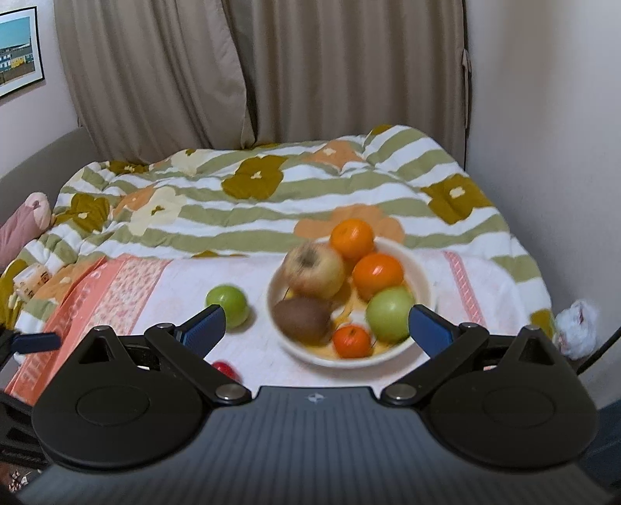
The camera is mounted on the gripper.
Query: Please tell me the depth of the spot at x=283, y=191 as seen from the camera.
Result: 91.8 cm
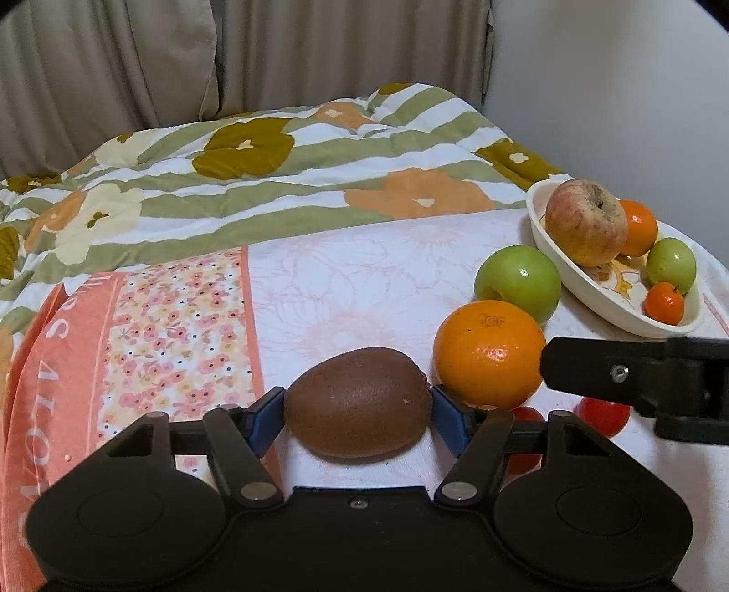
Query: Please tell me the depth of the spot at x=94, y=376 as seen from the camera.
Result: 16.6 cm
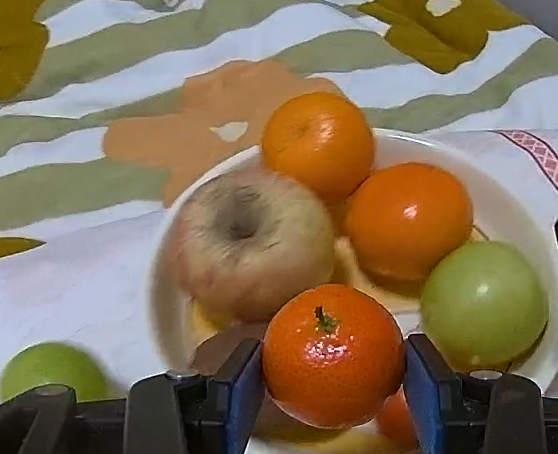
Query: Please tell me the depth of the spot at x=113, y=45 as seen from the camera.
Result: 75.6 cm
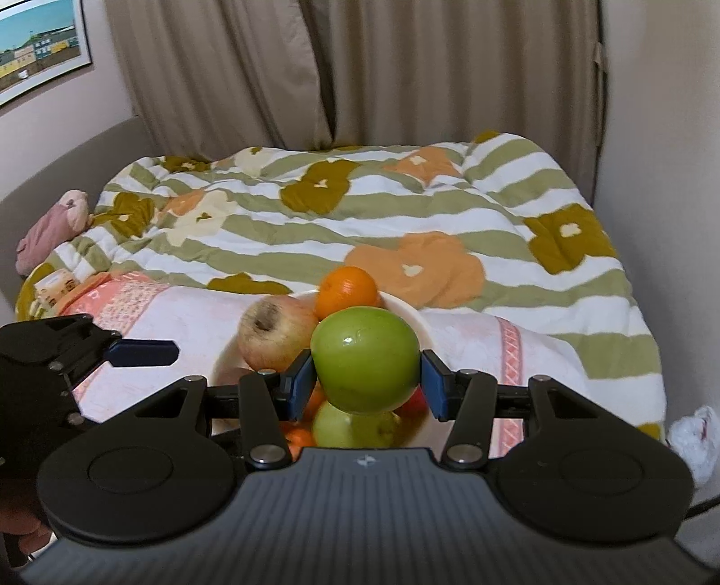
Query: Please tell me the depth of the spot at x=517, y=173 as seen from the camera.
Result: 83.4 cm
